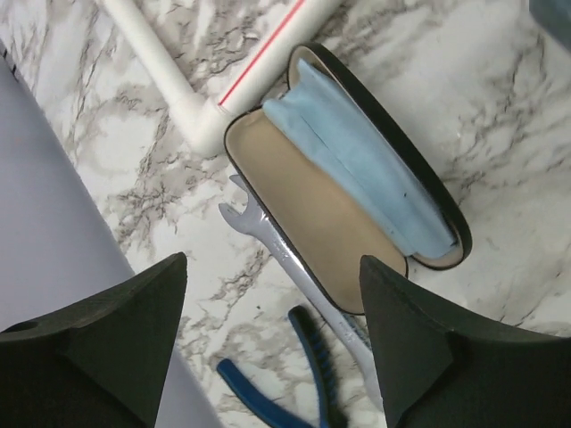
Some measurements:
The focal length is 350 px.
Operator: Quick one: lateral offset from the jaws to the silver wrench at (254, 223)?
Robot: 21 millimeters left
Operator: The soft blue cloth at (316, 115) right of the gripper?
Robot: Yes
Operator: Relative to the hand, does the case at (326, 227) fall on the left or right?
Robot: Right
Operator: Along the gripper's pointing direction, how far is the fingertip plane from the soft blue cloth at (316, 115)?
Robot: 122 millimeters
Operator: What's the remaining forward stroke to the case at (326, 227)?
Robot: 63 millimeters
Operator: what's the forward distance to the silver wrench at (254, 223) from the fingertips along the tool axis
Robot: 99 millimeters
